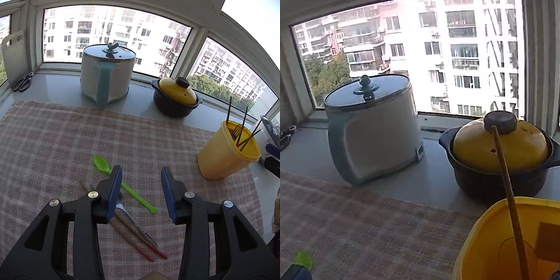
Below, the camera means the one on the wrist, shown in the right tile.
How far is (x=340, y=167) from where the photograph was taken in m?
0.471

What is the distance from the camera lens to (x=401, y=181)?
50.8cm

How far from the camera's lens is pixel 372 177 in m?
0.517

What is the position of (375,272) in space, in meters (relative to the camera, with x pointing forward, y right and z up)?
(0.341, -0.059, -0.171)

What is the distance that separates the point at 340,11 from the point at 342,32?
6.5 cm

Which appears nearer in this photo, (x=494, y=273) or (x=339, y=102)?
(x=494, y=273)

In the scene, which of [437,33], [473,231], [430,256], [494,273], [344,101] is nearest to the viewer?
[473,231]

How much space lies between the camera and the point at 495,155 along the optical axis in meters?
0.375

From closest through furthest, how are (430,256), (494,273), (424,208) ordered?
1. (494,273)
2. (430,256)
3. (424,208)

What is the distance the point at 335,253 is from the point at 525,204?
285 mm

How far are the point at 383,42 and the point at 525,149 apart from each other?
1.396ft

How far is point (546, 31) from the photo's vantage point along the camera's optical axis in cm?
42.7

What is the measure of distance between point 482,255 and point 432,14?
0.491 meters

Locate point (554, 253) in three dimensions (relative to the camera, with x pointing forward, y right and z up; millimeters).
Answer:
(234, 129, -105)

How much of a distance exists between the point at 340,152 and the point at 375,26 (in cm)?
33.6

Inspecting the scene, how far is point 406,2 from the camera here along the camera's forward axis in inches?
22.11

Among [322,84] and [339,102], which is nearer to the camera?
[339,102]

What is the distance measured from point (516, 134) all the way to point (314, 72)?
635 millimetres

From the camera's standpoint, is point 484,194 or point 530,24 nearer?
point 484,194

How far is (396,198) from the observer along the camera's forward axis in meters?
0.468

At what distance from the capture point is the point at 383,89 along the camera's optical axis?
0.509 metres

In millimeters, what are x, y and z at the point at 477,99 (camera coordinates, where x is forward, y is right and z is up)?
(608, 124, 91)

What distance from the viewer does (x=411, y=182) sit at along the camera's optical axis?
1.642 ft
